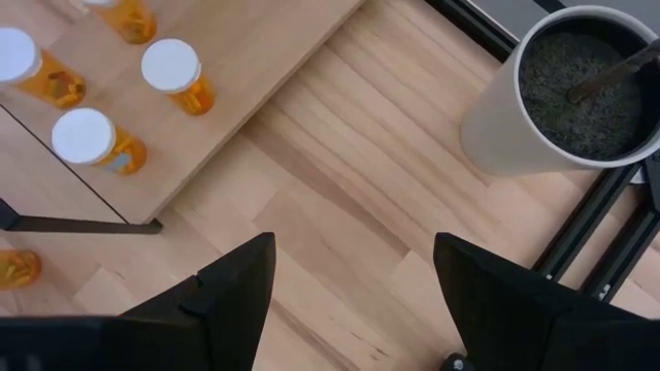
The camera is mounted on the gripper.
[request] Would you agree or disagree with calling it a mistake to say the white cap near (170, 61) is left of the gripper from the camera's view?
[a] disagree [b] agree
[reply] [a] disagree
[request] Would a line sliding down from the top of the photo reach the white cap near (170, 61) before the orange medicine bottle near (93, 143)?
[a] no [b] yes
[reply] [b] yes
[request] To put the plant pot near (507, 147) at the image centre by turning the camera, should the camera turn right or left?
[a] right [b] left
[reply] [a] right
